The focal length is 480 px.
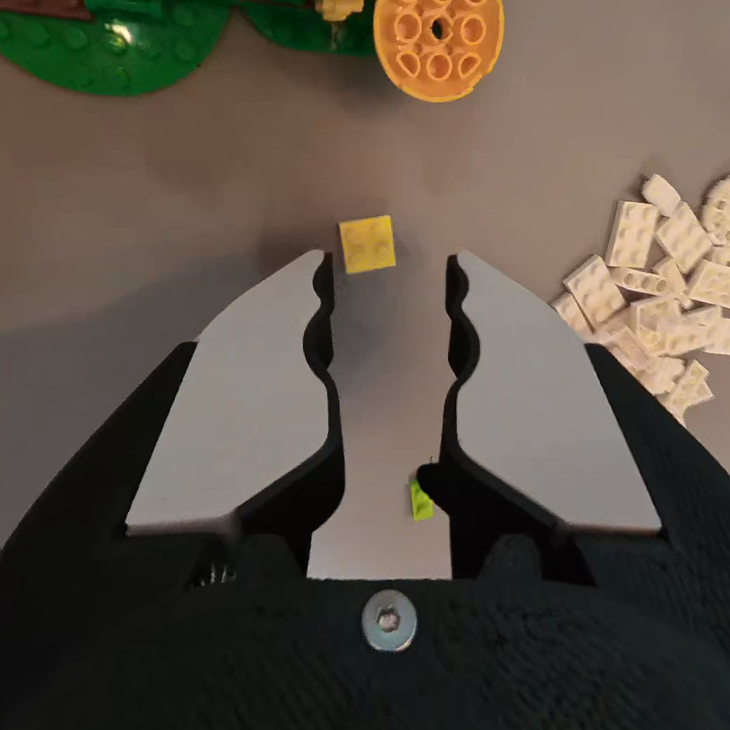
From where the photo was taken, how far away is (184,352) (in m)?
0.10

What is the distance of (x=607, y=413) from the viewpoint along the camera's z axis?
78 millimetres

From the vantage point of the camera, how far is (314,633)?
5.4 centimetres

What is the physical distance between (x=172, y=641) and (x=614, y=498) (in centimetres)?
5.6

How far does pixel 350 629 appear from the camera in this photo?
54 millimetres

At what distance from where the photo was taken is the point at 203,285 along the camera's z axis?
145 mm

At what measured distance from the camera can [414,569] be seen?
0.21m

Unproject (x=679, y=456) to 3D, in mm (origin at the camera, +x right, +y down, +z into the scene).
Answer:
(47, 13, 72)

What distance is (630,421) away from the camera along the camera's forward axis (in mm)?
77

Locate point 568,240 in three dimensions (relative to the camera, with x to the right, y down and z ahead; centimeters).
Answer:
(7.5, -4.6, 16.4)

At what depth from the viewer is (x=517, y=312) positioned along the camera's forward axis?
9.9 centimetres

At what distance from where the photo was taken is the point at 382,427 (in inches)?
7.10

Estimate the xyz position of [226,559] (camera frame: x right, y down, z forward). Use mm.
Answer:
(-18, 25, 71)
